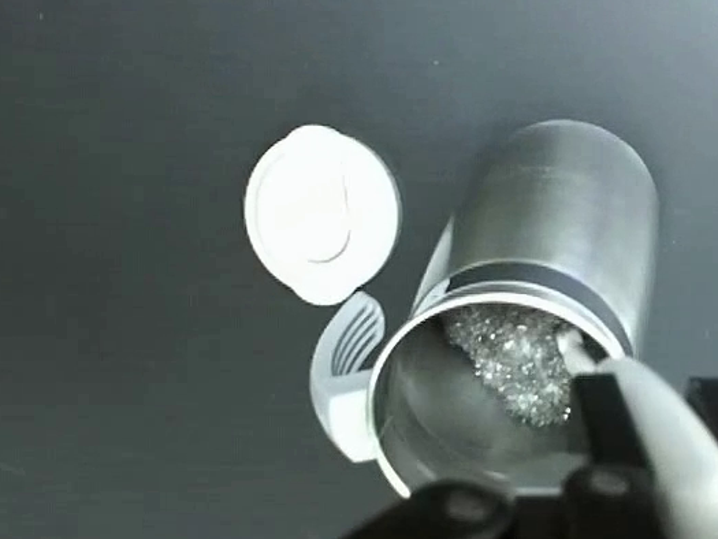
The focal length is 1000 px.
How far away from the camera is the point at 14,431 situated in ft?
2.185

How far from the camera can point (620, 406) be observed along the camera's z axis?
15.0 centimetres

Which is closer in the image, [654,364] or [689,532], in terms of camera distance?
[689,532]

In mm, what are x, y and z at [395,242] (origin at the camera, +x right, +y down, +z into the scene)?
(21, -14, 554)

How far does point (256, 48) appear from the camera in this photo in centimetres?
57.0

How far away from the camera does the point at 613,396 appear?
0.155 metres

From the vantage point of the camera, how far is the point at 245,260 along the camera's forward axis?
591 mm

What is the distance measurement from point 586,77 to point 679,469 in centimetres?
40.5

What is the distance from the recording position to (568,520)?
0.116m

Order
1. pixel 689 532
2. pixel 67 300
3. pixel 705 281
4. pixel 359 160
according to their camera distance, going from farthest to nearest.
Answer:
pixel 67 300 → pixel 359 160 → pixel 705 281 → pixel 689 532

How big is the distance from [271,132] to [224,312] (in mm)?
109

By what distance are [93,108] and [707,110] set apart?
348mm

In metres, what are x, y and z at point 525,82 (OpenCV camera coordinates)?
(0.087, -0.097, 0.519)

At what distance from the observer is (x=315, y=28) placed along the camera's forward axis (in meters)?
0.557

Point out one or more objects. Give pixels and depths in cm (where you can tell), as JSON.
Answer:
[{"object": "flask", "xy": [560, 197]}, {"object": "brush", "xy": [691, 474], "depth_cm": 12.9}]

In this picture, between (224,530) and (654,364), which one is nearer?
(654,364)

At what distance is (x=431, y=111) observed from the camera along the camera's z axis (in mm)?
539
